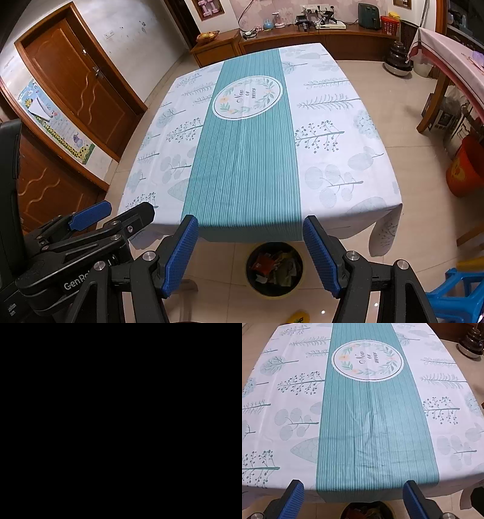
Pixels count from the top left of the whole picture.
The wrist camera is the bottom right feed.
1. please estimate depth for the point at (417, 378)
Roughly 44.0cm.
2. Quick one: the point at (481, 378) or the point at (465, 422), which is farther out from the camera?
It would be the point at (481, 378).
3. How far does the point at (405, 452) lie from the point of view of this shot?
It's 32.5cm away.
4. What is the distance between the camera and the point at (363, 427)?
The camera is 35.1cm from the point at (363, 427).
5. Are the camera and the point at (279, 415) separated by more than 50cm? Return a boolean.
false
